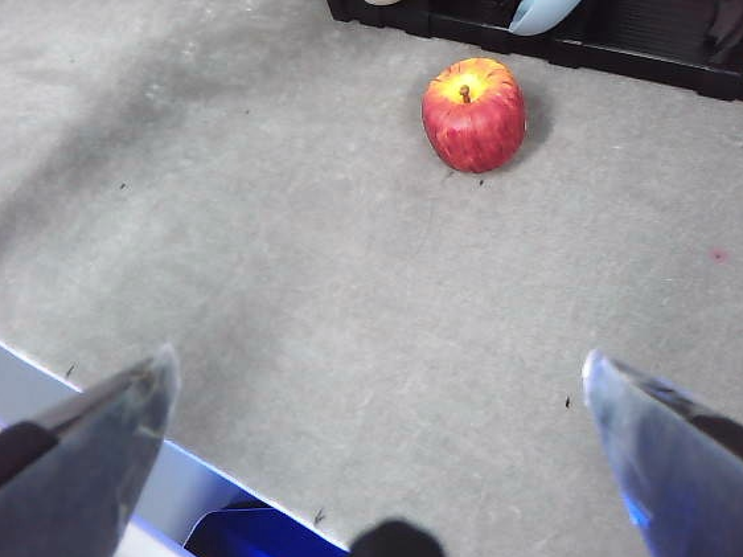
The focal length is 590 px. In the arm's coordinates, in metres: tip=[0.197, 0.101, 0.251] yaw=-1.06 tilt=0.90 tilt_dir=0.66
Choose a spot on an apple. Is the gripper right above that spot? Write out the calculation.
Apple: pixel (475, 114)
Going straight down, the gripper lands at: (456, 504)
Error right in the picture: about 0.028 m
Error up in the picture: about 0.223 m
Picture right, in the arm's axes = (cos(yaw), sin(yaw)) = (cos(-1.06), sin(-1.06)) = (0.489, -0.872)
Picture up, in the arm's axes = (-sin(yaw), cos(yaw)) = (0.872, 0.489)
Move = error right * picture right + error up * picture up = 0.028 * (0.489, -0.872) + 0.223 * (0.872, 0.489) = (0.208, 0.085) m
Goal = tip + move = (0.197, 0.101) + (0.208, 0.085) = (0.405, 0.186) m
Length of the move = sqrt(0.208^2 + 0.085^2) = 0.225 m
Lined up (within 0.02 m)? 0.225 >= 0.02, so no
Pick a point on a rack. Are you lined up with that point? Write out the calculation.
Rack: pixel (640, 15)
Going straight down, the gripper lands at: (456, 504)
Error right in the picture: about 0.159 m
Error up in the picture: about 0.342 m
Picture right, in the arm's axes = (cos(yaw), sin(yaw)) = (cos(-1.06), sin(-1.06)) = (0.489, -0.872)
Picture up, in the arm's axes = (-sin(yaw), cos(yaw)) = (0.872, 0.489)
Move = error right * picture right + error up * picture up = 0.159 * (0.489, -0.872) + 0.342 * (0.872, 0.489) = (0.376, 0.029) m
Goal = tip + move = (0.197, 0.101) + (0.376, 0.029) = (0.573, 0.130) m
Length of the move = sqrt(0.376^2 + 0.029^2) = 0.377 m
Lined up (within 0.02 m)? 0.377 >= 0.02, so no
